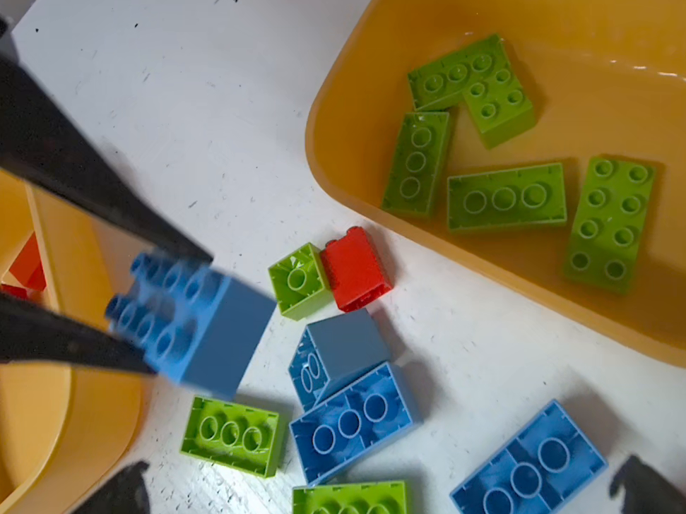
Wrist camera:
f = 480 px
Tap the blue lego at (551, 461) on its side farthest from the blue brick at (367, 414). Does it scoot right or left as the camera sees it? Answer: left
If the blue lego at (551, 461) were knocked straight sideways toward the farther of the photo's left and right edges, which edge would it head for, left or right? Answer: left
